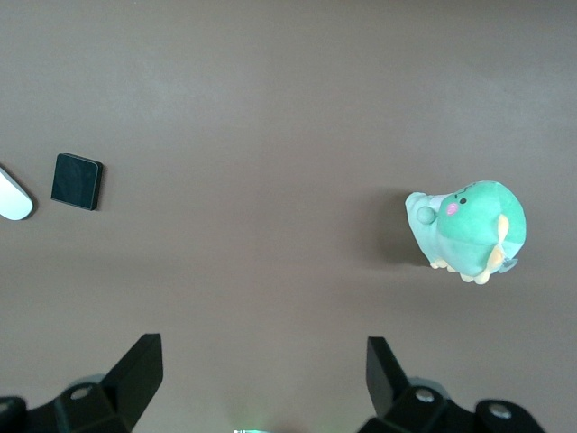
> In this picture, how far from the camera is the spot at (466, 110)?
roughly 22.2 inches
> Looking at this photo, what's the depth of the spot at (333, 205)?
roughly 23.5 inches
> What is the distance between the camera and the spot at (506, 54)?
roughly 21.5 inches
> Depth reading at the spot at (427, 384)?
roughly 25.3 inches
